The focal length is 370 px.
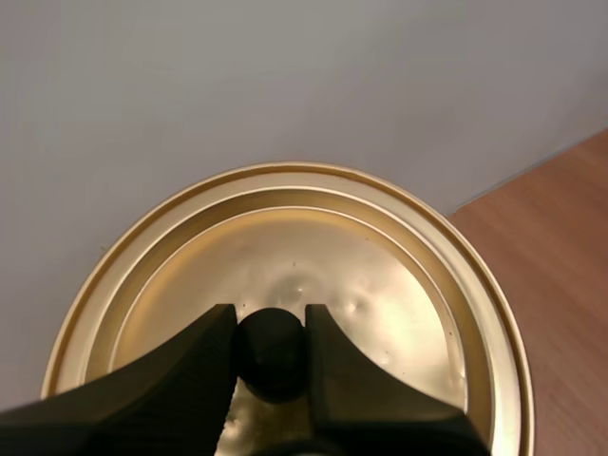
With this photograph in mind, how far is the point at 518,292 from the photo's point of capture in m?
0.38

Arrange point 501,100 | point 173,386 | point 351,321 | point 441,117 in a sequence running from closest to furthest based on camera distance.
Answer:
point 173,386 < point 351,321 < point 441,117 < point 501,100

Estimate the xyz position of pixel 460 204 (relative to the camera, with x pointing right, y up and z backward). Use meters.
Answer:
(0.180, 0.027, -0.445)

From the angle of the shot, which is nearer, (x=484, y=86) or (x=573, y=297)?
(x=484, y=86)

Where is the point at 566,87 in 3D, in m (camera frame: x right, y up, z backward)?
(0.258, 0.140, -0.368)

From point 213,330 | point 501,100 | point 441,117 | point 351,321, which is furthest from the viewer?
point 501,100

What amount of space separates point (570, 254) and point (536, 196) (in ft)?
0.28

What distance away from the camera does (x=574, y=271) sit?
0.39 meters

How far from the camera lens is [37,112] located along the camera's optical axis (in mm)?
169

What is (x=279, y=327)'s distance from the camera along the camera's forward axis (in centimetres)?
11.6

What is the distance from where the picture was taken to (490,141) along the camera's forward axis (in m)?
0.36

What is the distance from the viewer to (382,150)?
27.7 cm

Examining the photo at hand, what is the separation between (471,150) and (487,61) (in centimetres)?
10.6

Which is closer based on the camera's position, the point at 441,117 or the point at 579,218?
the point at 441,117

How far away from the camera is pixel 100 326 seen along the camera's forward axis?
137 mm

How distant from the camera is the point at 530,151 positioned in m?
0.44

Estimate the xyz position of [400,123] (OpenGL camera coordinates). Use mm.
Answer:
(64, 74, -265)

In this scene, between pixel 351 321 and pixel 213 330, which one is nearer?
pixel 213 330

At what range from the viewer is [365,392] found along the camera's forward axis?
65mm

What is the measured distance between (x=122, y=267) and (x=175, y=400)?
0.09m

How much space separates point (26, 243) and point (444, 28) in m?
0.27

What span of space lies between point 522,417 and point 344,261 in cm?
8.1

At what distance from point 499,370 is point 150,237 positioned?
0.459 feet
